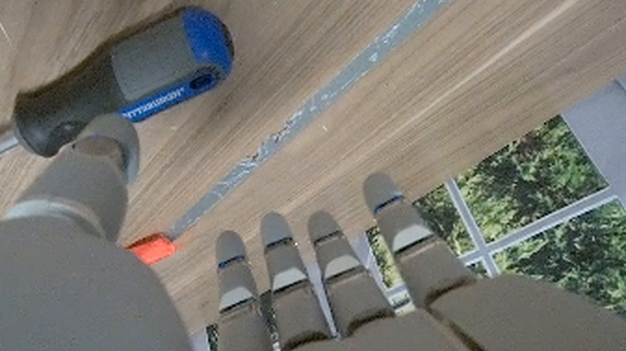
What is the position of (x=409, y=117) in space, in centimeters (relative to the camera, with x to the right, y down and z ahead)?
(7.4, -4.0, 36.1)

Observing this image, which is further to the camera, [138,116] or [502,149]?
[502,149]

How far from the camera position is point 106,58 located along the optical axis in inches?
7.25

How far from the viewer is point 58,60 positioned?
190mm

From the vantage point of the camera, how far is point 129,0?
18.4cm

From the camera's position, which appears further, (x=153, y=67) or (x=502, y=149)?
(x=502, y=149)

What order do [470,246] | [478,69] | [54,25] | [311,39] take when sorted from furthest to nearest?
[470,246]
[478,69]
[311,39]
[54,25]

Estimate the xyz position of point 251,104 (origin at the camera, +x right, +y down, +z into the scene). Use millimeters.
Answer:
(-41, -41, 272)

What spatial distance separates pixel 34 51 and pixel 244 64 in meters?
0.107

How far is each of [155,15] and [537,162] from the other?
41.0 cm

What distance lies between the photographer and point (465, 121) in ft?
1.325

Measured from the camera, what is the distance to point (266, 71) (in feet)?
0.833

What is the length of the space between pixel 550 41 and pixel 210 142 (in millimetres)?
259

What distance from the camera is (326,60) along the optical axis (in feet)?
0.875

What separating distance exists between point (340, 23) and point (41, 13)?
0.497 feet

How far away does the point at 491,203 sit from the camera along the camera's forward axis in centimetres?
48.4

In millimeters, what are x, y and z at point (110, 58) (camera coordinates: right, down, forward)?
(-93, -49, 184)

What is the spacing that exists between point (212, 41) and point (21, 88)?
0.100m

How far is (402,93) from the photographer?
0.330m

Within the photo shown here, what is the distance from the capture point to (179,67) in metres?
0.184

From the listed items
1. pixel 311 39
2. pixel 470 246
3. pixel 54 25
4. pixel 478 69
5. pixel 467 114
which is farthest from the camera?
pixel 470 246

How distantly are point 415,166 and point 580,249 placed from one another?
0.165 meters

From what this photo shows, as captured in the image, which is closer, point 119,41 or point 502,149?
point 119,41
